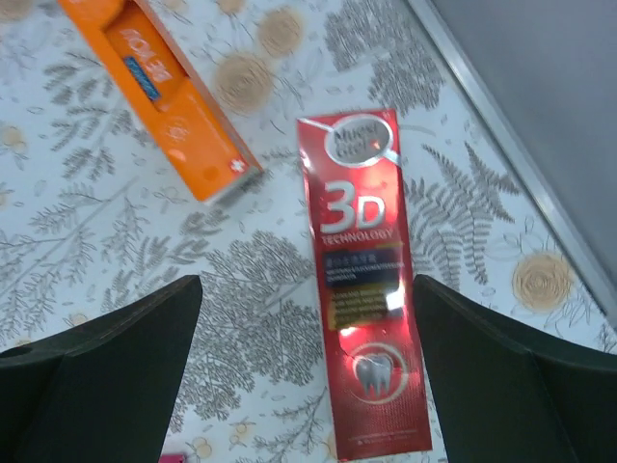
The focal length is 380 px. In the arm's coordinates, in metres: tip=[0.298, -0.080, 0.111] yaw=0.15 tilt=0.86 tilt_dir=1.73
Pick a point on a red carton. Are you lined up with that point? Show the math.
Red carton: pixel (350, 153)
Spot straight below the gripper: (309, 262)
Gap right in the image ≈ 0.024 m
Gap up in the image ≈ 0.063 m
Image right, in the arm's axes = (cos(yaw), sin(yaw)) = (cos(0.15), sin(0.15)) = (0.989, 0.149)
Image up, in the arm's axes = (-sin(yaw), cos(yaw)) = (-0.149, 0.989)
Move = gap right × image right + gap up × image up = 0.024 × (0.989, 0.149) + 0.063 × (-0.149, 0.989) = (0.014, 0.066) m
Goal = tip + move = (0.298, -0.080) + (0.014, 0.066) = (0.312, -0.014) m
Distance to move = √(0.014² + 0.066²) = 0.067 m
Lined up (within 0.02 m)? 0.067 ≥ 0.02, so no
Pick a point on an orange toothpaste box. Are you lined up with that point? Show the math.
Orange toothpaste box: pixel (152, 72)
Spot straight below the gripper: (309, 262)
Gap right in the image ≈ -0.091 m
Gap up in the image ≈ 0.114 m
Image right, in the arm's axes = (cos(yaw), sin(yaw)) = (cos(0.15), sin(0.15)) = (0.989, 0.149)
Image up, in the arm's axes = (-sin(yaw), cos(yaw)) = (-0.149, 0.989)
Move = gap right × image right + gap up × image up = -0.091 × (0.989, 0.149) + 0.114 × (-0.149, 0.989) = (-0.107, 0.099) m
Goal = tip + move = (0.298, -0.080) + (-0.107, 0.099) = (0.191, 0.019) m
Distance to move = √((-0.107)² + 0.099²) = 0.146 m
Lined up (within 0.02 m)? 0.146 ≥ 0.02, so no
